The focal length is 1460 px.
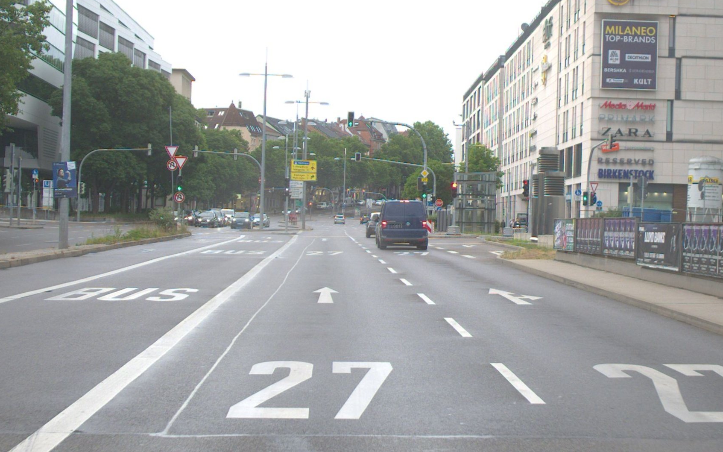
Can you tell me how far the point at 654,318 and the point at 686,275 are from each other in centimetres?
621

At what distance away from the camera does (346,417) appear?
10.8 metres

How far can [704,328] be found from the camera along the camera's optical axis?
19.5 metres

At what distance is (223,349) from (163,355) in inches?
37.2

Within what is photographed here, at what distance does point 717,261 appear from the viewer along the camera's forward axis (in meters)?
24.8

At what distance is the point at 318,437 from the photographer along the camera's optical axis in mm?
9865

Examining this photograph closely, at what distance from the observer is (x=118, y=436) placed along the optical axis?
32.3ft

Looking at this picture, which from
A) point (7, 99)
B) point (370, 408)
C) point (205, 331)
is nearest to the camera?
point (370, 408)

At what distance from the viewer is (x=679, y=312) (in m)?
21.2

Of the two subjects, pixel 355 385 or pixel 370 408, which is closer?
pixel 370 408

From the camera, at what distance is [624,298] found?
83.3 ft

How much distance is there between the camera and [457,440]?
9.85m

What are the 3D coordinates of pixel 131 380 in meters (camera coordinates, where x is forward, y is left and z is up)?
(12.91, 2.03, -1.35)

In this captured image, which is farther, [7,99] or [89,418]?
[7,99]

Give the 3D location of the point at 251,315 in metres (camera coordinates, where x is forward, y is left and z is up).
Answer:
(20.67, 1.56, -1.26)

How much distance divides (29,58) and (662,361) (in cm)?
6562

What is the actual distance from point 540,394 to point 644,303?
38.7ft

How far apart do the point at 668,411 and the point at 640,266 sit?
807 inches

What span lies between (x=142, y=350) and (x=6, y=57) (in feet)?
211

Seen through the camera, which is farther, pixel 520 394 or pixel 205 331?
pixel 205 331

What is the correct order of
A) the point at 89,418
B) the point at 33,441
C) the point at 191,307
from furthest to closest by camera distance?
the point at 191,307 > the point at 89,418 > the point at 33,441

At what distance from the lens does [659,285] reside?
92.8ft

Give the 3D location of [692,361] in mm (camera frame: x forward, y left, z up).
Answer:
(15287, -3465, -1408)
